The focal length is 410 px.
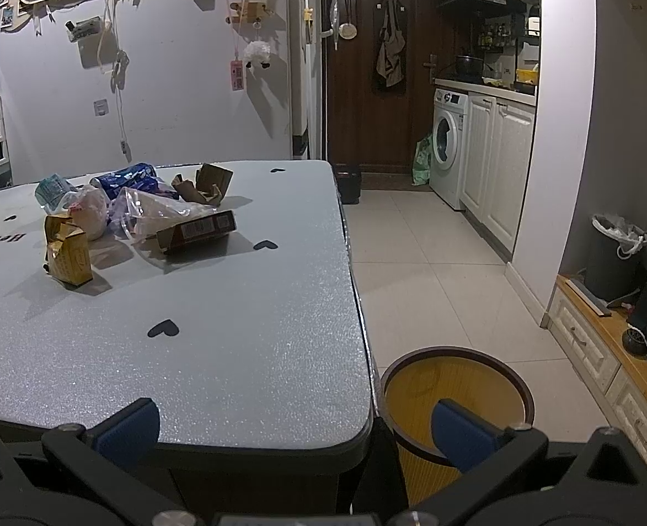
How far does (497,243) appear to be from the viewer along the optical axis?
2201mm

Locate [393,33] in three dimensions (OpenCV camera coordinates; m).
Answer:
(0.593, -1.889, 2.966)

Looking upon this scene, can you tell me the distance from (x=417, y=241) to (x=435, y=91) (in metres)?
1.603

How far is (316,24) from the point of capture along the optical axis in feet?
8.659

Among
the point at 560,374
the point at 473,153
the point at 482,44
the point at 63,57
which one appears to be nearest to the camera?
the point at 63,57

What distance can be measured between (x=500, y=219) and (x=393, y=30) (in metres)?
1.893

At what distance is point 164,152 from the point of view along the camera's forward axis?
1322 mm

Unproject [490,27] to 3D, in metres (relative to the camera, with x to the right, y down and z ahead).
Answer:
(1.365, -1.933, 2.752)

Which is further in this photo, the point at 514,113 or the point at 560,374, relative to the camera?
the point at 514,113

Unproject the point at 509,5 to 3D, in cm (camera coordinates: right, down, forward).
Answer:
(130.8, -181.6, 223.2)

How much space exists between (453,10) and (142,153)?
281.4cm

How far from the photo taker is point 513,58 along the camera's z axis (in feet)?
8.353

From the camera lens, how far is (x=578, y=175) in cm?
132.7

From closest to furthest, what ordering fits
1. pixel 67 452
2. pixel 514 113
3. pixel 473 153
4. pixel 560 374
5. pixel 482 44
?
pixel 67 452, pixel 560 374, pixel 514 113, pixel 473 153, pixel 482 44

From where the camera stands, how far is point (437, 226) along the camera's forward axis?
8.278 ft

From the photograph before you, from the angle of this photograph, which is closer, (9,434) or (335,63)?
(9,434)

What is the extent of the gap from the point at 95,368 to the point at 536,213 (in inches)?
71.82

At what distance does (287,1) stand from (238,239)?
103.4cm

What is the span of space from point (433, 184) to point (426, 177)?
155mm

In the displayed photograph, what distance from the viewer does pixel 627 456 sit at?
0.069 meters

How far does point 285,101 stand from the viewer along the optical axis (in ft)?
4.177

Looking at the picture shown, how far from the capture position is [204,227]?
0.437 meters
